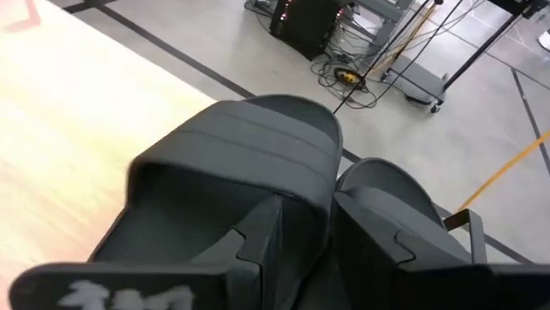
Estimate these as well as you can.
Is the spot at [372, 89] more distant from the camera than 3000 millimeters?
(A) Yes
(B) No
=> (B) No
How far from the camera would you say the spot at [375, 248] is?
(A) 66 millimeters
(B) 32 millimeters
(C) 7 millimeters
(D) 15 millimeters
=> (A) 66 millimeters
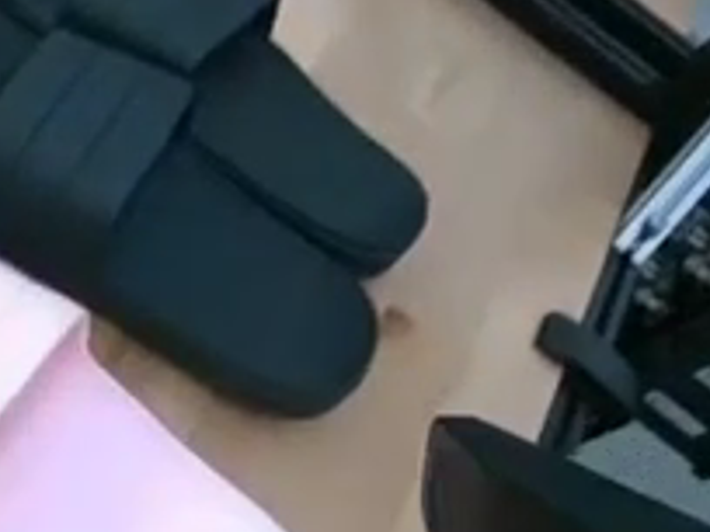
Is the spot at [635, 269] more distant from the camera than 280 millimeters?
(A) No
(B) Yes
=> (B) Yes
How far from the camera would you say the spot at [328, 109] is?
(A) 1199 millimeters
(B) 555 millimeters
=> (B) 555 millimeters
